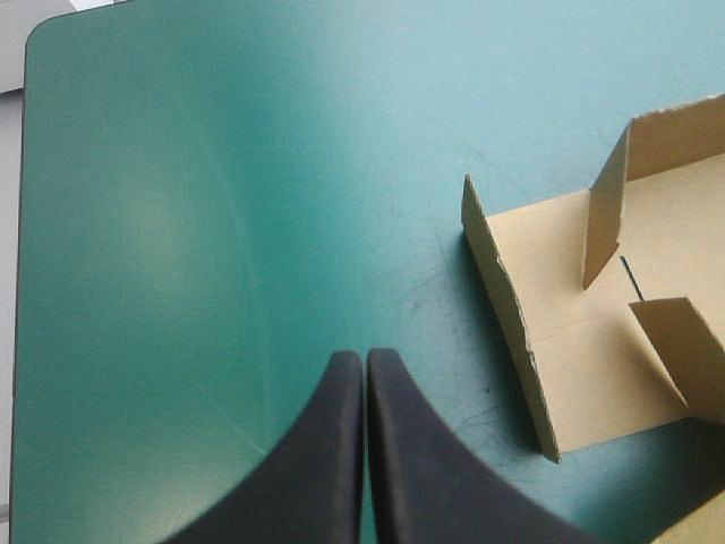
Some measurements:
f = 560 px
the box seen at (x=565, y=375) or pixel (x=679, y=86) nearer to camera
That would be the box seen at (x=565, y=375).
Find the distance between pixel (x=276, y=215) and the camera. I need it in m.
Around 0.462 metres.
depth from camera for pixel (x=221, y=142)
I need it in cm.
I'd say 49.2 centimetres.
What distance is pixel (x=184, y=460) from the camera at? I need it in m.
The depth is 0.403 metres.
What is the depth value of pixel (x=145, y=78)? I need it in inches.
I'd say 20.6 inches.
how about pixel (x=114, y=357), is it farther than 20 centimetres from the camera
Yes.
